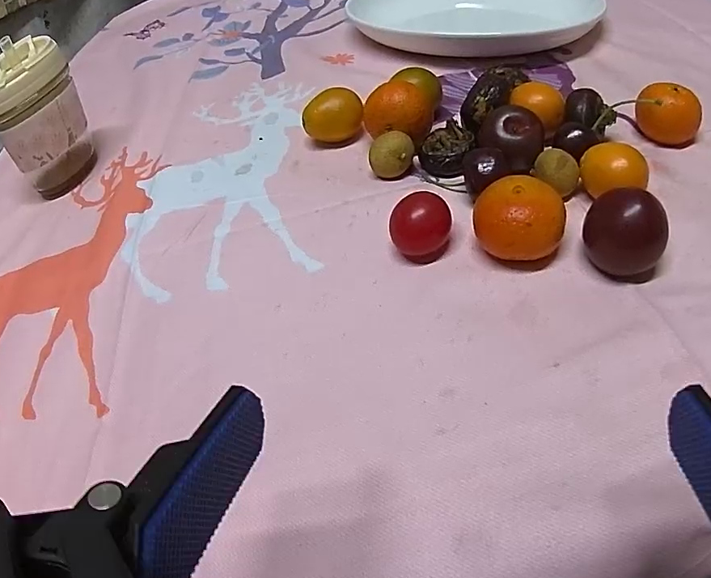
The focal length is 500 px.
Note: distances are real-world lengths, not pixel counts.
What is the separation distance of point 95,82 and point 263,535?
566mm

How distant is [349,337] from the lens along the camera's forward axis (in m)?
0.22

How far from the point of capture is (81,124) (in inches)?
14.08

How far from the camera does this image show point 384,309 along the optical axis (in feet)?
0.73

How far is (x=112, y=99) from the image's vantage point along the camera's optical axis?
46.7 cm

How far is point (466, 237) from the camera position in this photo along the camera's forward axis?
0.24m

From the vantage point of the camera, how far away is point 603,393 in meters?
0.16

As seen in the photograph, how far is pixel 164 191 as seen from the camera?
326mm

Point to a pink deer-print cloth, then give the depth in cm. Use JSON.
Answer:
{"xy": [391, 369], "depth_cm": 19.9}

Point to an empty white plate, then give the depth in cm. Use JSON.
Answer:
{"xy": [476, 10], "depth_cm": 45.6}

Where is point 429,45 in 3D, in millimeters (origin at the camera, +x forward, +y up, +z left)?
(358, 192, -53)

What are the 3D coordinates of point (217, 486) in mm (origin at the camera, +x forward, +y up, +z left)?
(95, -40, 30)

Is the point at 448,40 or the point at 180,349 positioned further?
the point at 448,40

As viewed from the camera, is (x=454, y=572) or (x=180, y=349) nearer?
(x=454, y=572)

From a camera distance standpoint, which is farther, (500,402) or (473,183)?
(473,183)

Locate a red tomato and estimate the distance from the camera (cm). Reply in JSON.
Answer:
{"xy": [420, 225], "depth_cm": 22.7}

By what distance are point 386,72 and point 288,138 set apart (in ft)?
0.35

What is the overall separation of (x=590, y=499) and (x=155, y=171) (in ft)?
1.12

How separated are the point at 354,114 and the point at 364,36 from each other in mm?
193

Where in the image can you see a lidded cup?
(37, 114)

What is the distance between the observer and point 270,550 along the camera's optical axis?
15.5cm
